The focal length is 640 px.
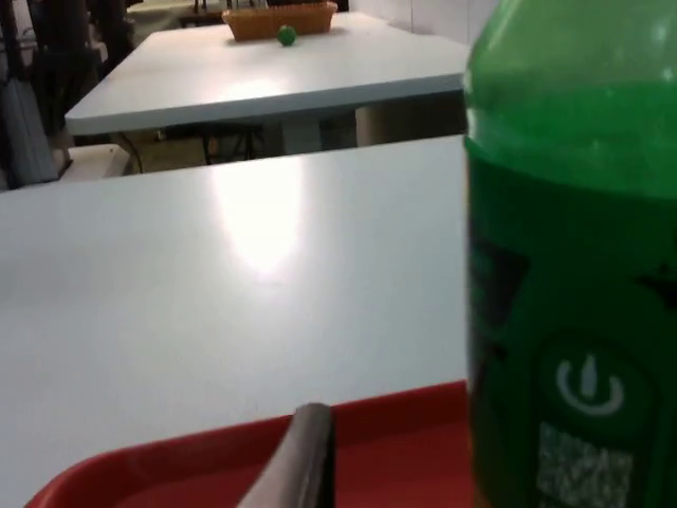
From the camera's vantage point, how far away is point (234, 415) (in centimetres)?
28.9

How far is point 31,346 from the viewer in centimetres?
35.6

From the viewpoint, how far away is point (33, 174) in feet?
4.72

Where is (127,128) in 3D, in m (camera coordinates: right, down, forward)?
(-0.300, -0.206, 0.929)

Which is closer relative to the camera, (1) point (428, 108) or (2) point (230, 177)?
(2) point (230, 177)

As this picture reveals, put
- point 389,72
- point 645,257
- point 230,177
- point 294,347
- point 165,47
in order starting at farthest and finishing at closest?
point 165,47 > point 389,72 > point 230,177 > point 294,347 > point 645,257

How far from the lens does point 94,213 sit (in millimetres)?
547

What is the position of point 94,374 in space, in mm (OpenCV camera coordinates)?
(-122, 51, 327)

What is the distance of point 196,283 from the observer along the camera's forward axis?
16.27 inches

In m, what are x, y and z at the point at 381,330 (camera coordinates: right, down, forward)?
(0.024, 0.031, 0.345)

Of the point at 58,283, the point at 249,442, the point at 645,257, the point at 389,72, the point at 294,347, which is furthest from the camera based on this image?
the point at 389,72

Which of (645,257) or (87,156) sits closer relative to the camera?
(645,257)

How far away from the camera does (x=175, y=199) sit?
22.17 inches

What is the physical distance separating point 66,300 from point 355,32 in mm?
1355

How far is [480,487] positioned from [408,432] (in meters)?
0.16

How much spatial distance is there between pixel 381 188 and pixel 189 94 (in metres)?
0.57

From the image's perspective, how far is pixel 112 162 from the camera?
5.327 ft

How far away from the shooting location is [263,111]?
0.95m

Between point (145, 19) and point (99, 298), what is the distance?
365.7 centimetres

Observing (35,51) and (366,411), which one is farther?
(35,51)

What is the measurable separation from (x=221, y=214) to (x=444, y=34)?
0.96 metres

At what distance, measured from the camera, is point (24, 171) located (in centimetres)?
143.2

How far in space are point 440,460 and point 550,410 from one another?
175 mm
